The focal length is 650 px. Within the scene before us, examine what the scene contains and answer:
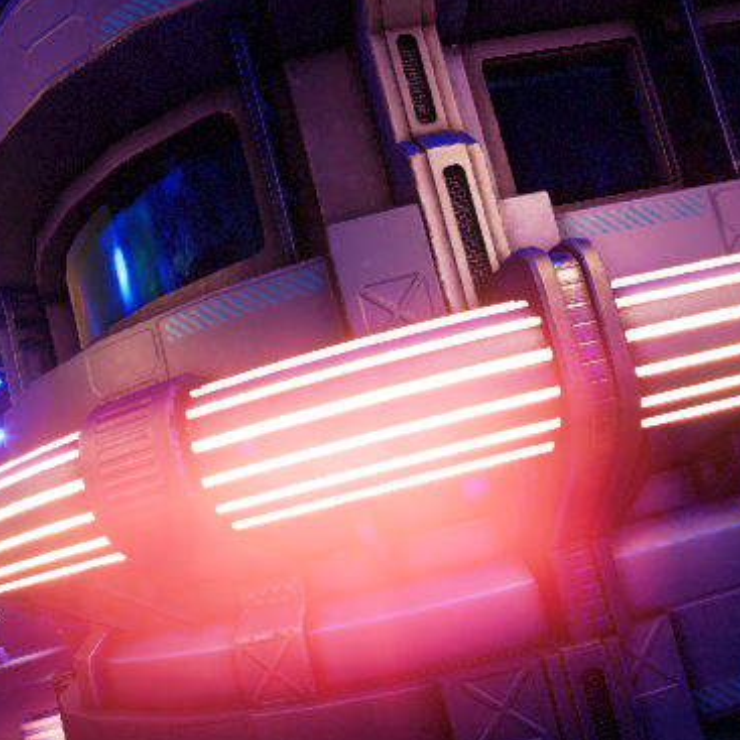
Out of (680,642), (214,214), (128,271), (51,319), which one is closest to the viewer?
(680,642)

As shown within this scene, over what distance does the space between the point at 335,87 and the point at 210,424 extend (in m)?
2.52

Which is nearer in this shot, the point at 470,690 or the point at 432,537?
the point at 470,690

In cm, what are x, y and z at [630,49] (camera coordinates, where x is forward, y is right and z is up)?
(519, 189, 228)

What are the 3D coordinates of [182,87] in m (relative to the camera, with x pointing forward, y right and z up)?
(4.53, -1.24, 1.82)

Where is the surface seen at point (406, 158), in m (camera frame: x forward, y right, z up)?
(3.69, 0.19, 1.10)

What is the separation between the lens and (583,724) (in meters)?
3.00

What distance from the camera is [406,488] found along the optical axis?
3021 millimetres

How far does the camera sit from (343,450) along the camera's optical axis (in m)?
2.80

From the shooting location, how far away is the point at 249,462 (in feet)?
9.32

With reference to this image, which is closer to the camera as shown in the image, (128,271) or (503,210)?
(503,210)

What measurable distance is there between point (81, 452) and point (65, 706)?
3.05 meters

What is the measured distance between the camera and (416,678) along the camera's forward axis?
325 cm

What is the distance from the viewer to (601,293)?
9.52 ft

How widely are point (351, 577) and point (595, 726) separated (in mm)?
1486

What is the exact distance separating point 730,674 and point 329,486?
8.48 ft

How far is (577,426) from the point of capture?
9.11 feet

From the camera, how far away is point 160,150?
476 cm

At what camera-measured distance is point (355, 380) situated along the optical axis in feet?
9.31

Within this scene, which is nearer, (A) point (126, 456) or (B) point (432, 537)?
(A) point (126, 456)

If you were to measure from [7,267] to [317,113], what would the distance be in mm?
3627

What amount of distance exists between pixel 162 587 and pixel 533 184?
376cm

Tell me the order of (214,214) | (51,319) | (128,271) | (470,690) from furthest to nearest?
(51,319)
(128,271)
(214,214)
(470,690)
